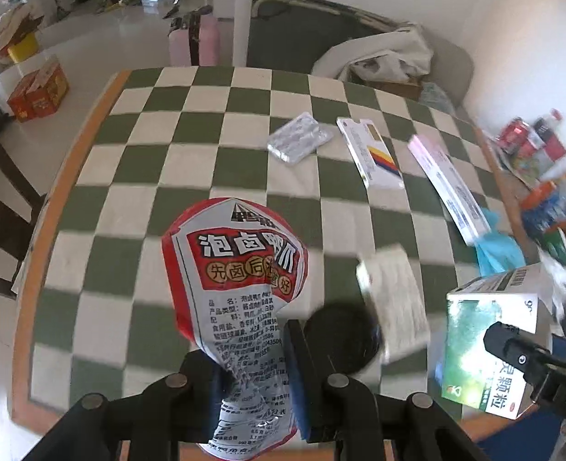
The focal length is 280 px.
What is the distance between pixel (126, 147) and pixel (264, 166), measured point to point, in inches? ~8.4 inches.
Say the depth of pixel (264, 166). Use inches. ~15.2 inches.
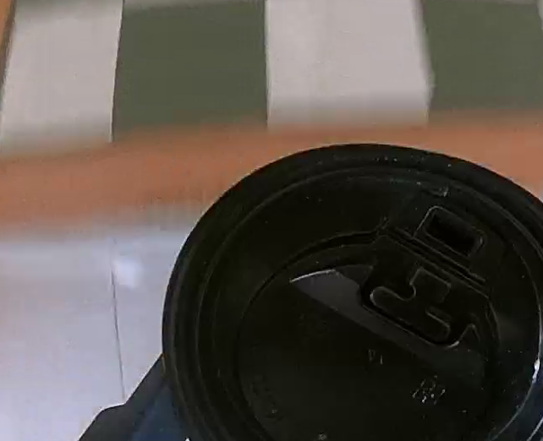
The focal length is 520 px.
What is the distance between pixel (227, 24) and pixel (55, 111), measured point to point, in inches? ~3.5 inches.
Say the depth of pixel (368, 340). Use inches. ~3.9 inches.
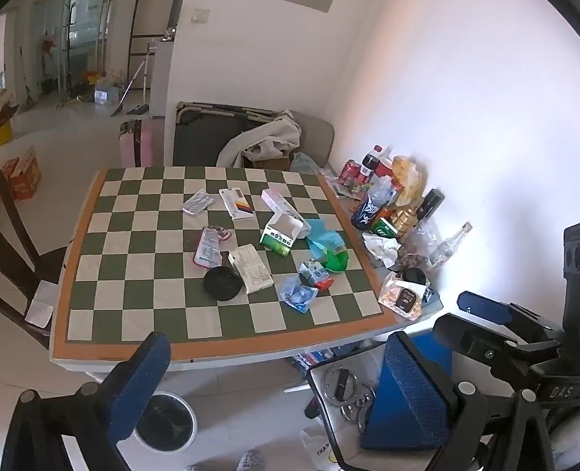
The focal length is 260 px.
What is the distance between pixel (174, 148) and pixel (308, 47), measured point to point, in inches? ~39.6 inches.
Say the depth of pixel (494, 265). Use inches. ~24.7 inches.
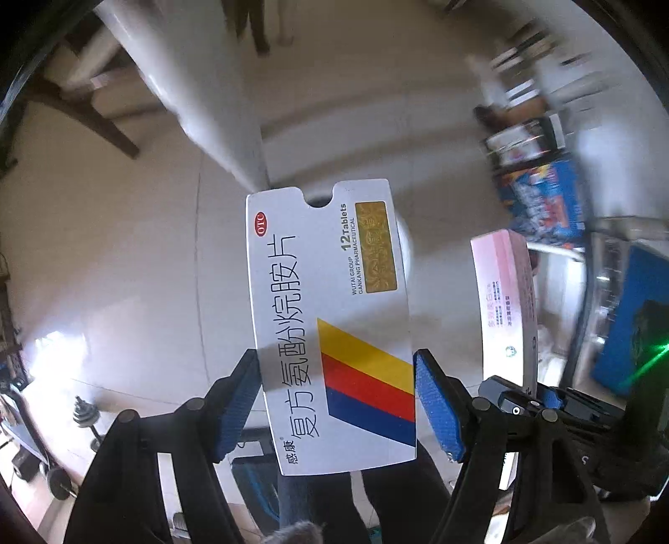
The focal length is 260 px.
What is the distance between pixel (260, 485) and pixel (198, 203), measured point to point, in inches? ~33.9 inches.
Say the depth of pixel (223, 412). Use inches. ~2.7 inches.
